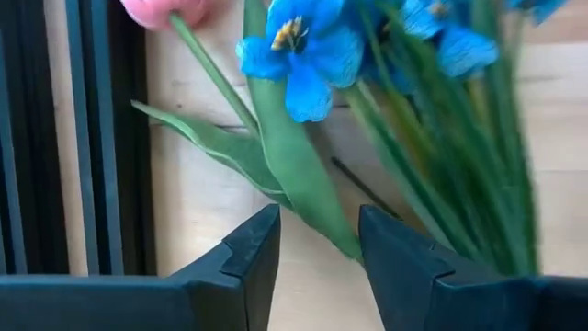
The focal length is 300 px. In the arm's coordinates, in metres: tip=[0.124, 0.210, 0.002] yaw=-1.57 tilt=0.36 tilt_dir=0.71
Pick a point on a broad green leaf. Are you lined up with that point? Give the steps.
Broad green leaf: pixel (233, 148)
Where the gripper would land: (323, 220)
Gap right in the picture ≈ -0.035 m
Gap up in the picture ≈ 0.026 m
Picture right, in the arm's axes = (cos(yaw), sin(yaw)) = (cos(-1.57), sin(-1.57)) = (0.001, -1.000)
Picture up, in the arm's axes = (-sin(yaw), cos(yaw)) = (1.000, 0.001)
Move = gap right · picture right + gap up · picture up = -0.035 · (0.001, -1.000) + 0.026 · (1.000, 0.001) = (0.026, 0.035) m
New position = tip + move = (0.124, 0.210) + (0.026, 0.035) = (0.150, 0.245) m
Length of the move = √(0.026² + 0.035²) = 0.044 m
Lined up (within 0.02 m)? 0.044 ≥ 0.02, so no
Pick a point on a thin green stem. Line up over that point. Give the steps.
Thin green stem: pixel (182, 28)
Where the gripper would land: (323, 220)
Gap right in the picture ≈ -0.049 m
Gap up in the picture ≈ 0.069 m
Picture right, in the arm's axes = (cos(yaw), sin(yaw)) = (cos(-1.57), sin(-1.57)) = (0.001, -1.000)
Picture up, in the arm's axes = (-sin(yaw), cos(yaw)) = (1.000, 0.001)
Move = gap right · picture right + gap up · picture up = -0.049 · (0.001, -1.000) + 0.069 · (1.000, 0.001) = (0.069, 0.049) m
New position = tip + move = (0.124, 0.210) + (0.069, 0.049) = (0.193, 0.259) m
Length of the move = √(0.069² + 0.049²) = 0.085 m
Lined up already (within 0.02 m)? 0.085 ≥ 0.02, so no
